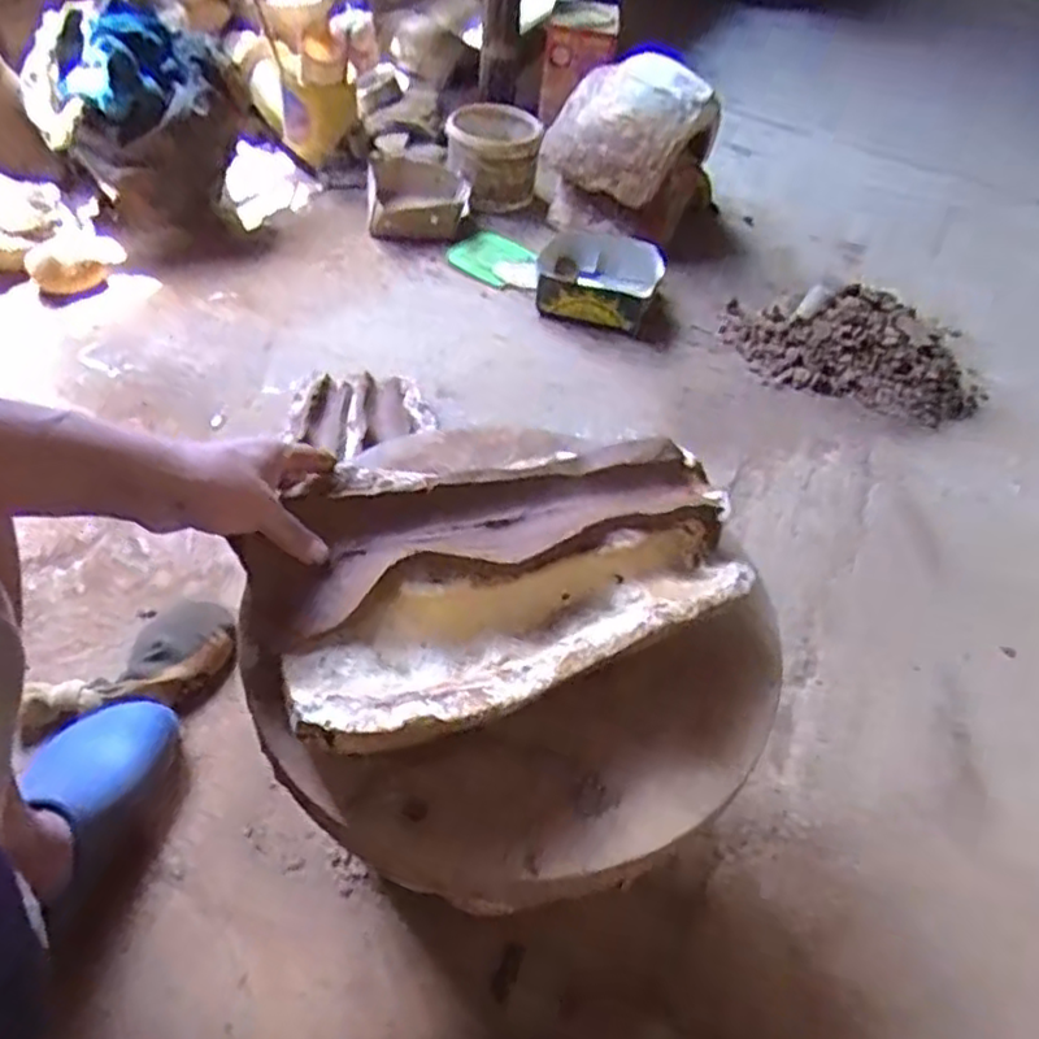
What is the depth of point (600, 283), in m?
1.449
